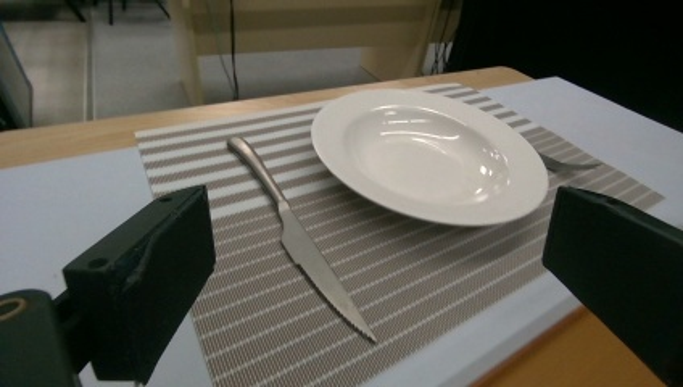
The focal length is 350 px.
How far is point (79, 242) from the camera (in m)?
0.23
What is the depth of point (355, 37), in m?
1.67
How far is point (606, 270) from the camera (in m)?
0.08
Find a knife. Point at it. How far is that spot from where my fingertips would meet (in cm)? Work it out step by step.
Where the fingertips would meet: at (372, 199), depth ≈ 11.2 cm
Knife: at (298, 239), depth ≈ 25.7 cm
Ahead = object depth - fingertip depth = 25.7 - 11.2 = 14.5 cm
Right of the fingertips ≈ -4.1 cm
Down from the fingertips ≈ 3.1 cm
Straight-line distance = √(ahead² + right² + down²) = √(14.5² + (-4.1)² + 3.1²) = 15.4 cm
